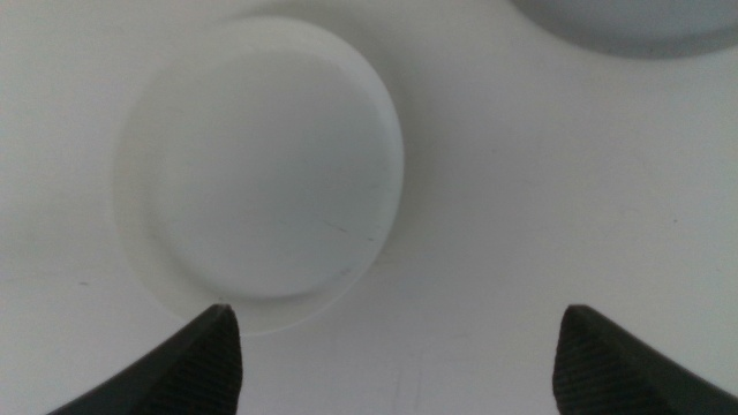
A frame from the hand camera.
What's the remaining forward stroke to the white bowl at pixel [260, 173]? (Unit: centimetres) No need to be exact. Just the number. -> 20
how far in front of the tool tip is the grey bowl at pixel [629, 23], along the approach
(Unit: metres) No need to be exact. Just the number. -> 0.20
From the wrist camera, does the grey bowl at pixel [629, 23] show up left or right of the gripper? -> right
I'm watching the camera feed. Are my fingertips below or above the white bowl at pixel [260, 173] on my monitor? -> below
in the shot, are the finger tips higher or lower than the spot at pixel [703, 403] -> higher
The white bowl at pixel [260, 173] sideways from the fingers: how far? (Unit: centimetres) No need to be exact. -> left 7
